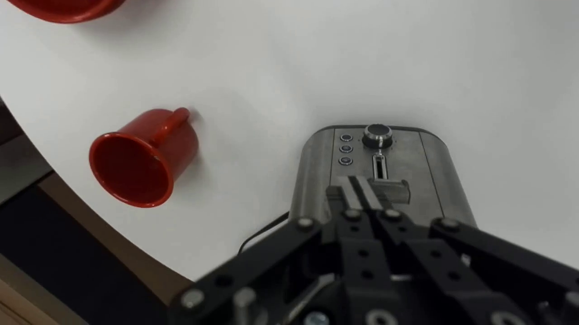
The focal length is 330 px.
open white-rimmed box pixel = No open white-rimmed box in this image.
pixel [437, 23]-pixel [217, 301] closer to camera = pixel [217, 301]
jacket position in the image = No jacket in this image.
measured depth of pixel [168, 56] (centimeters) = 35.5
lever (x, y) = [399, 192]
